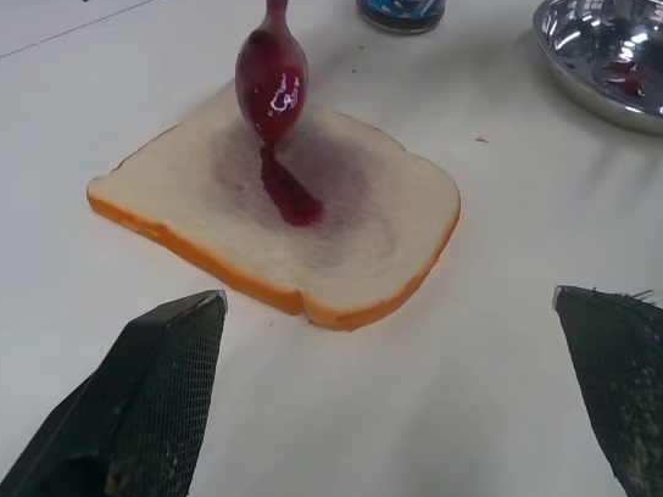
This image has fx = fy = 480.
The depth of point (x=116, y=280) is 0.186 meters.
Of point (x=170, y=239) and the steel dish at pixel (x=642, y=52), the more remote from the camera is the steel dish at pixel (x=642, y=52).
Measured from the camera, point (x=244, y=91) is 0.189 meters away.
